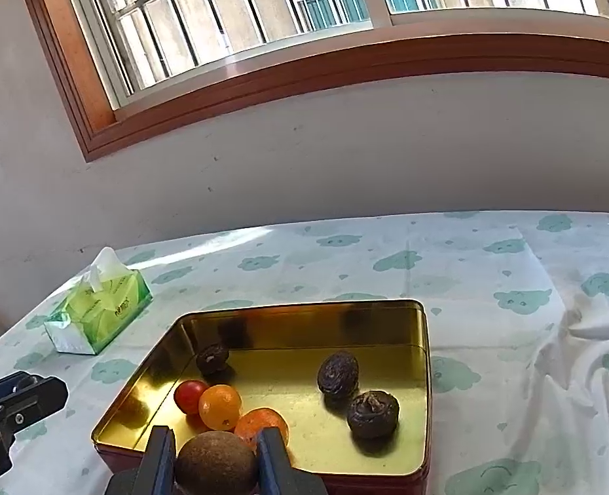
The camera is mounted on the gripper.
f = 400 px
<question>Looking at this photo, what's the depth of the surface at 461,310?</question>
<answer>38.9 cm.</answer>
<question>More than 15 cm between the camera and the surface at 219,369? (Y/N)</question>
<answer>Y.</answer>
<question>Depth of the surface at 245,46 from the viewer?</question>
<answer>92.9 cm.</answer>
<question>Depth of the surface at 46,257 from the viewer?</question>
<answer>116.9 cm.</answer>
